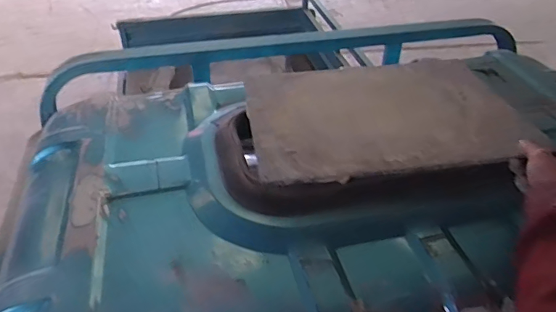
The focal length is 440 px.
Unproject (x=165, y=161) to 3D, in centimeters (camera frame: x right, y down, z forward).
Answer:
(-17.8, 0.8, 70.1)

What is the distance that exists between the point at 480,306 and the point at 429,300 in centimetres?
5.8

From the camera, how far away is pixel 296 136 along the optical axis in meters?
0.690

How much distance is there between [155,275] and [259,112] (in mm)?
322

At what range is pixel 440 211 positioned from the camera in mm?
611

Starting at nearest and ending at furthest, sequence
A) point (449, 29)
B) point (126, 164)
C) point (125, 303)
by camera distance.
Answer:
point (125, 303)
point (126, 164)
point (449, 29)

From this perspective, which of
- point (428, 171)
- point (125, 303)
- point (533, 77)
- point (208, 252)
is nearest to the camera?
point (125, 303)

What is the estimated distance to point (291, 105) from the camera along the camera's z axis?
0.794 metres

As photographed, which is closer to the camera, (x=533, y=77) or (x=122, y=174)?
(x=122, y=174)

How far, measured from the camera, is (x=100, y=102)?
855 millimetres

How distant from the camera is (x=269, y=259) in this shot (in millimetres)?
550

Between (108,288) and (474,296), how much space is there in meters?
0.431

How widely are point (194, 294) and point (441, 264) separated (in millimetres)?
301

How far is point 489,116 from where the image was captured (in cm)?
73.5

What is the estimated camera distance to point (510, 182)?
650 millimetres

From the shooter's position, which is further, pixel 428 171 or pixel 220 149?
pixel 220 149

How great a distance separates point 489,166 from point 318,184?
25.8cm

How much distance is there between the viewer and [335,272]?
54.1cm

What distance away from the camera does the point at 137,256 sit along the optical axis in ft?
1.862

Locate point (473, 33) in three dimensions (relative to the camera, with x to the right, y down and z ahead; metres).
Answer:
(0.532, -0.335, 1.194)

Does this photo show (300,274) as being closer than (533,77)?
Yes

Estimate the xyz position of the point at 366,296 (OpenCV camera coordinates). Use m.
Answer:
(0.104, 0.165, 0.528)

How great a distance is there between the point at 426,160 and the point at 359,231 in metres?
0.155
